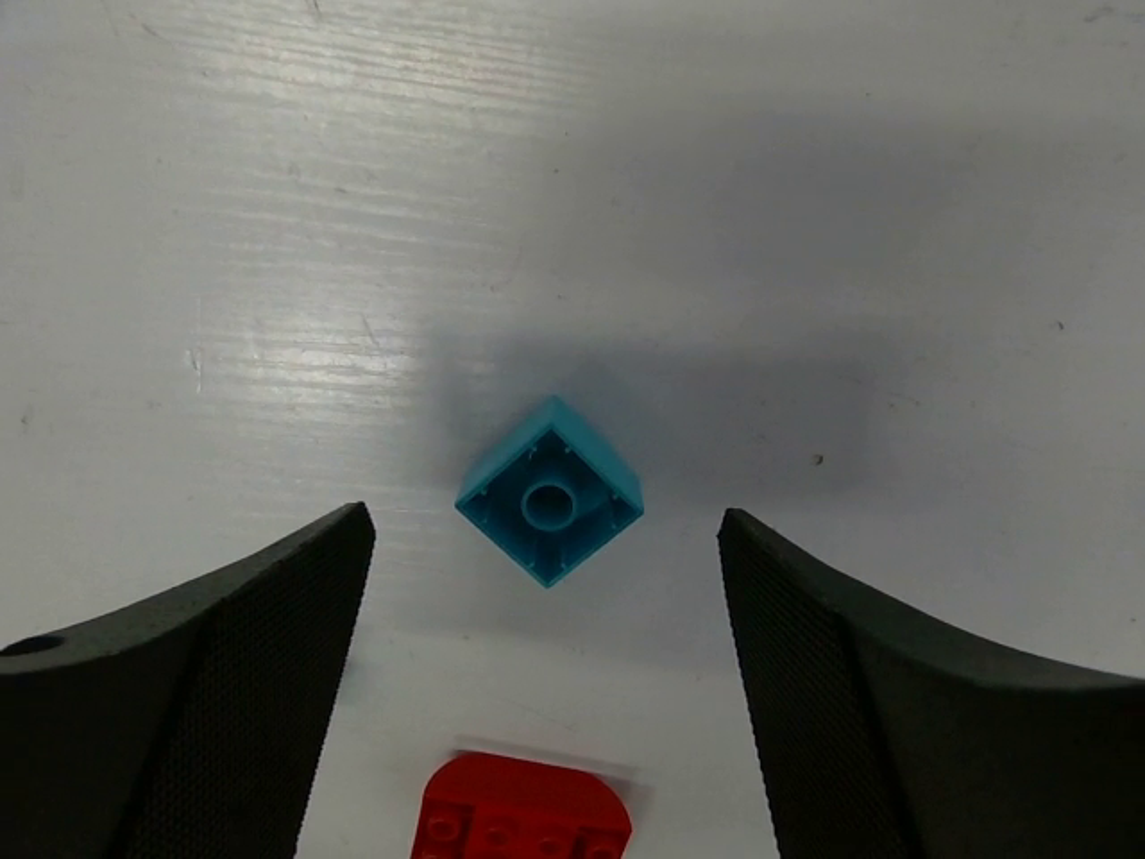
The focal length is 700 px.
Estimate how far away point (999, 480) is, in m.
0.180
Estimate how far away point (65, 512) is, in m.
0.191
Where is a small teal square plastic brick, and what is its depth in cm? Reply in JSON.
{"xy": [550, 493], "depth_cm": 17.0}
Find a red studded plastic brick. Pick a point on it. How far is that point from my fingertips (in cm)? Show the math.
Where the fingertips would meet: at (541, 517), depth ≈ 14.9 cm
Red studded plastic brick: at (523, 824), depth ≈ 20.4 cm
Forward = object depth - fingertip depth = 20.4 - 14.9 = 5.5 cm
Right of the fingertips ≈ -0.8 cm
Down from the fingertips ≈ 9.7 cm
Total distance = sqrt(forward^2 + right^2 + down^2) = sqrt(5.5^2 + (-0.8)^2 + 9.7^2) = 11.2 cm
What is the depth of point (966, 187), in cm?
15.2
